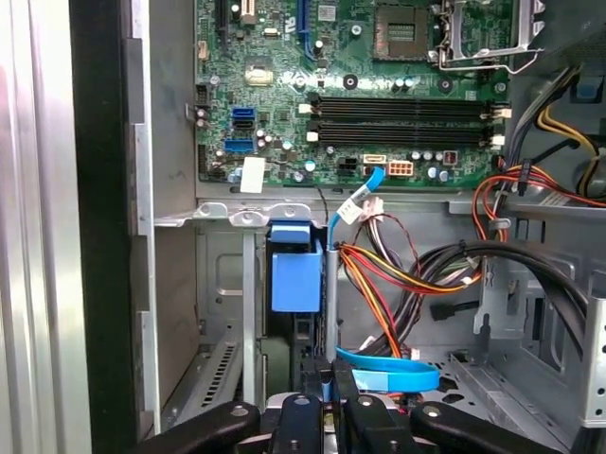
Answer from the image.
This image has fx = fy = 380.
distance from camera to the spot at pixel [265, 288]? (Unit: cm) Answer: 17.0 centimetres.
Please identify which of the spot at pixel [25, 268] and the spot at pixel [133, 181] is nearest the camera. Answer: The spot at pixel [133, 181].
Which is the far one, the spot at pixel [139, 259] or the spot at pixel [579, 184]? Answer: The spot at pixel [579, 184].
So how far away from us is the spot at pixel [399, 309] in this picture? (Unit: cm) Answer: 27.3 centimetres.
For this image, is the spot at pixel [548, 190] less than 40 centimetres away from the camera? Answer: Yep.
